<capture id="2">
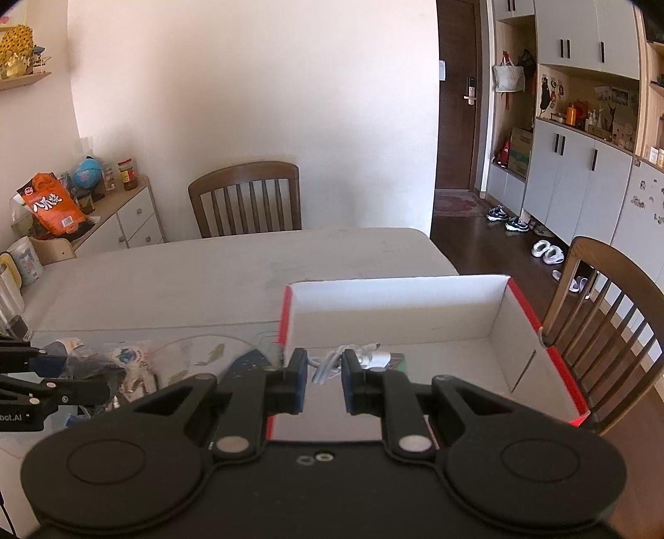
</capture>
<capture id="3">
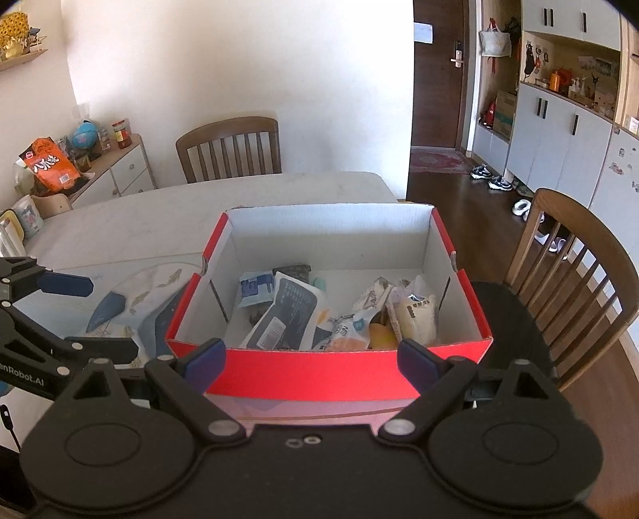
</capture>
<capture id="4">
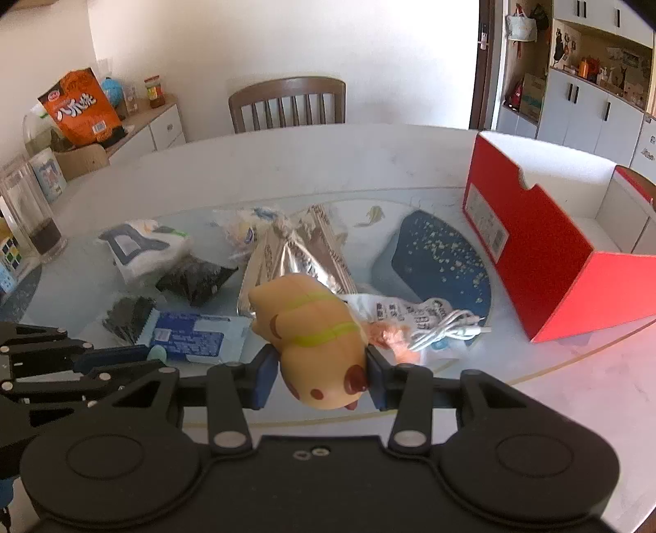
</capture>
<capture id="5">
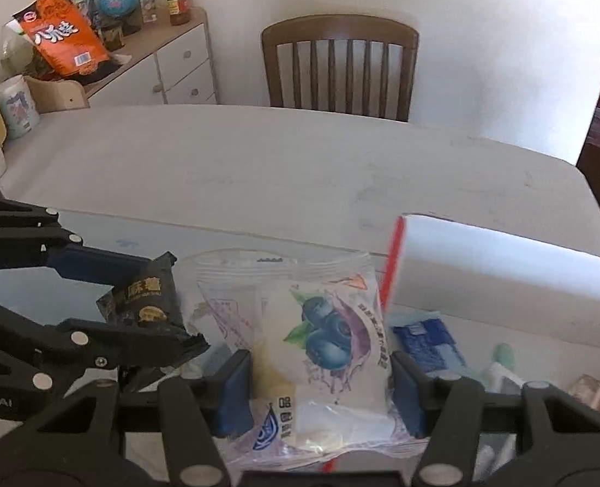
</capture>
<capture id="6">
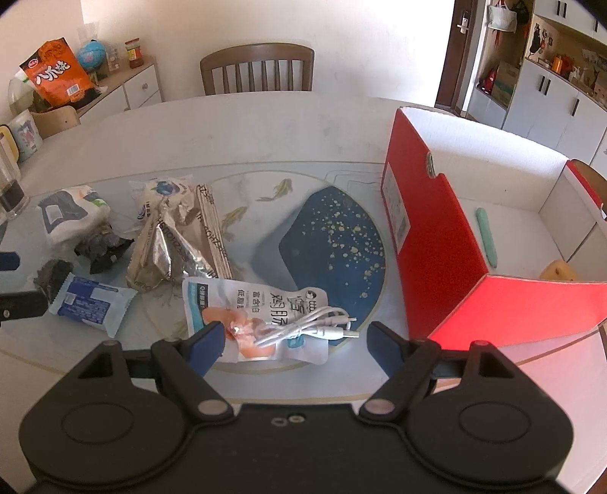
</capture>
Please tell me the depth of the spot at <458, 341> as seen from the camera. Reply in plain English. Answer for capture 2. The distance from the camera to the spot at <458, 341> is 405 millimetres.
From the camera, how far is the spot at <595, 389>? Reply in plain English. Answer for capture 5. The camera sees the spot at <595, 389> at a depth of 253 millimetres.
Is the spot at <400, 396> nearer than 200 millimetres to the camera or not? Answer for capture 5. Yes.
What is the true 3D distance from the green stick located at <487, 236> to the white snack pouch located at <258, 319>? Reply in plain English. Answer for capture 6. distance from the green stick located at <487, 236> to the white snack pouch located at <258, 319> is roughly 273 millimetres
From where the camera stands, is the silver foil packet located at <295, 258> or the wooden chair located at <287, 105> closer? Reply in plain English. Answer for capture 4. Out of the silver foil packet located at <295, 258> and the wooden chair located at <287, 105>, closest to the camera is the silver foil packet.
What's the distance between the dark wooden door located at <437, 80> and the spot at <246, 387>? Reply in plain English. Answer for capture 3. The dark wooden door located at <437, 80> and the spot at <246, 387> sit about 3159 millimetres from each other.
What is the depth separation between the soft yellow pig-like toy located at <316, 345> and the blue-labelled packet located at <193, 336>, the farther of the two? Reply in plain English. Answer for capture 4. Subtracting the depth of the soft yellow pig-like toy located at <316, 345> from that of the blue-labelled packet located at <193, 336> gives 109 millimetres.
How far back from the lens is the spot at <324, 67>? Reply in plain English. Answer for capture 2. The picture puts the spot at <324, 67> at a depth of 995 millimetres.
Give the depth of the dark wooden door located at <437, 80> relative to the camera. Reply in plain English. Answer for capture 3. The distance between the camera and the dark wooden door located at <437, 80> comes out to 2312 millimetres.
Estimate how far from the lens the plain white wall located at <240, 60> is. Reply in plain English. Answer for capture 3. From where the picture was taken, the plain white wall located at <240, 60> is about 996 millimetres away.
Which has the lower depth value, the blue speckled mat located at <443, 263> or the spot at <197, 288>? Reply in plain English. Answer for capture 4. From the camera's viewpoint, the closer of the blue speckled mat located at <443, 263> and the spot at <197, 288> is the spot at <197, 288>.
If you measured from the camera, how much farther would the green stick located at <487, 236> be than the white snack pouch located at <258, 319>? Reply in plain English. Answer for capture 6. Along the optical axis, the green stick located at <487, 236> is offset behind the white snack pouch located at <258, 319> by 76 millimetres.
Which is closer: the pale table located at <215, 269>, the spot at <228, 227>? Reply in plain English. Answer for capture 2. Between the pale table located at <215, 269> and the spot at <228, 227>, the one more in the foreground is the pale table located at <215, 269>.
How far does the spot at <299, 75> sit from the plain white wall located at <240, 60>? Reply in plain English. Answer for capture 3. The vector from the plain white wall located at <240, 60> to the spot at <299, 75> has a length of 265 millimetres.
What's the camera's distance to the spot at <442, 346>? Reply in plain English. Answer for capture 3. The spot at <442, 346> has a depth from the camera of 211 millimetres.
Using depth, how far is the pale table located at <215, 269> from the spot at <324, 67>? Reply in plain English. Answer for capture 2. Going straight from the pale table located at <215, 269> to the spot at <324, 67> covers 930 millimetres.
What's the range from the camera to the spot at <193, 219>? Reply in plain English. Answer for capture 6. The spot at <193, 219> sits 229 millimetres from the camera.
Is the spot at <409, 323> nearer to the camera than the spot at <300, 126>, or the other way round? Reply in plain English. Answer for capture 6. Between the spot at <300, 126> and the spot at <409, 323>, the one closer to the camera is the spot at <409, 323>.
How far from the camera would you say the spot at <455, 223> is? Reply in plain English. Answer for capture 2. The spot at <455, 223> sits 2411 millimetres from the camera.
